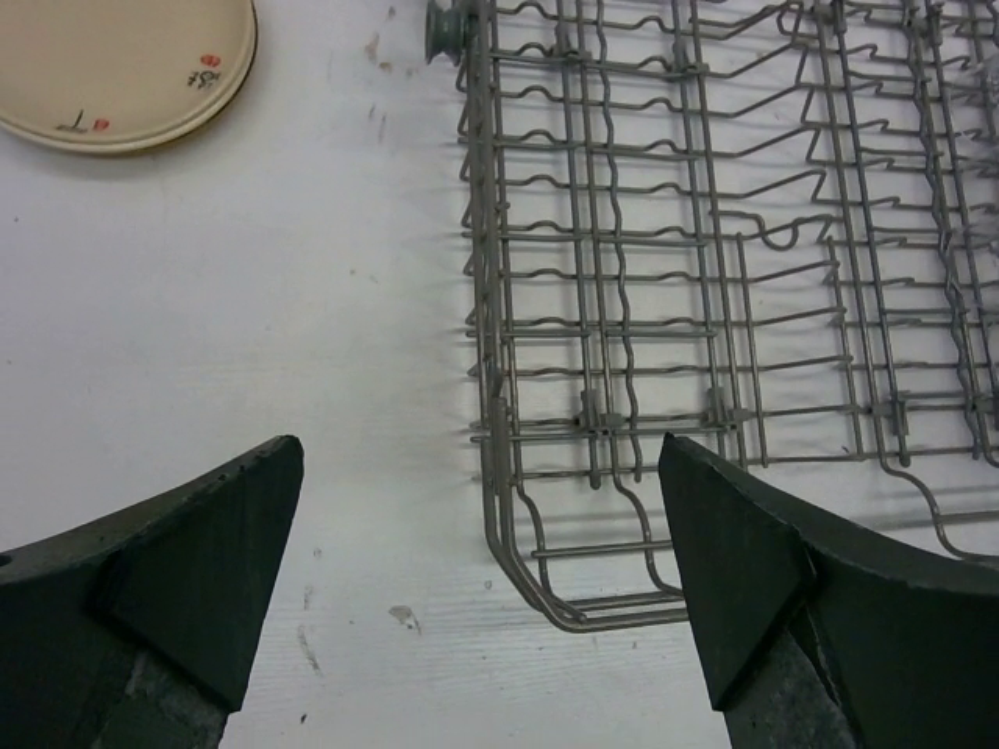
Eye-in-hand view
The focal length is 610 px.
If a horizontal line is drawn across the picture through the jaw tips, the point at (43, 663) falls below it.
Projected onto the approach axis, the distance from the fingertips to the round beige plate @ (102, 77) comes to 24.7 cm.
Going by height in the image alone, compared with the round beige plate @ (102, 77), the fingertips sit lower.
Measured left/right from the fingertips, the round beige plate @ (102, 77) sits 20.2 cm to the left.
